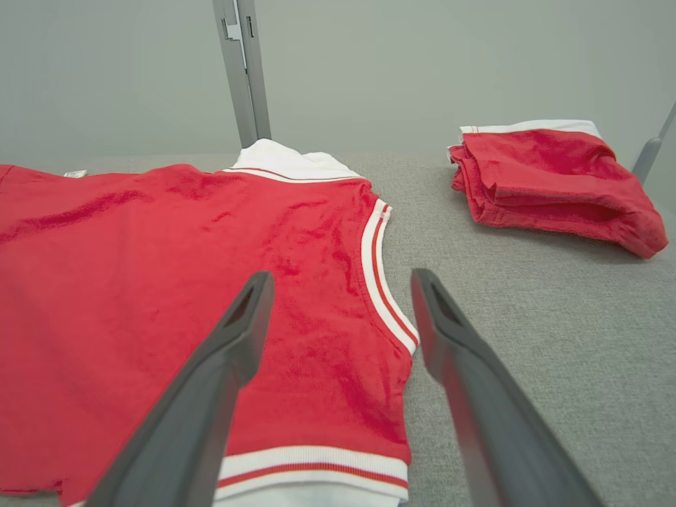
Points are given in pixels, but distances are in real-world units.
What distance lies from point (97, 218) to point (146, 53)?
49.3 cm

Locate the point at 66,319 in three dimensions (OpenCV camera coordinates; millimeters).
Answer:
(-186, 45, 229)

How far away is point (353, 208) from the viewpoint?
1.004 ft

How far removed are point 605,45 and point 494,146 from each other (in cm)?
59.9

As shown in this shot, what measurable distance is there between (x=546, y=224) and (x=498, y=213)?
37 mm

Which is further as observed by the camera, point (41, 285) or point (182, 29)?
point (182, 29)

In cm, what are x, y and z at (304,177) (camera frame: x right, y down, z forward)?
(-3.6, -8.1, 36.7)

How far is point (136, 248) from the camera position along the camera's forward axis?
280 millimetres

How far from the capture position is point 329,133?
2.504 feet

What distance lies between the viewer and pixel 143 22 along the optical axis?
605 mm

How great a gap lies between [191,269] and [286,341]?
0.101 metres

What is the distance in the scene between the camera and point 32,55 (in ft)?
2.035

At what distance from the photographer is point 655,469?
0.164 metres

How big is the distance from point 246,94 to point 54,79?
380 millimetres

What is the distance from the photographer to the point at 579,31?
663 millimetres

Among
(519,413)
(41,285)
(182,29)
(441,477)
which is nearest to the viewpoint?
(519,413)

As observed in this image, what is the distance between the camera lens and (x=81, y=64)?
0.638 metres

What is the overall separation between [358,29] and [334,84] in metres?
0.107

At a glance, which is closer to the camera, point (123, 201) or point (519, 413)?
point (519, 413)

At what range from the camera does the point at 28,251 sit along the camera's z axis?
0.282 meters

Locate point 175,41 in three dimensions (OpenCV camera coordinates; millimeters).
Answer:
(-303, -395, 627)

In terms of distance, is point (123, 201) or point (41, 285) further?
point (123, 201)

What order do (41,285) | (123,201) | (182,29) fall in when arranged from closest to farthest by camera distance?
(41,285)
(123,201)
(182,29)
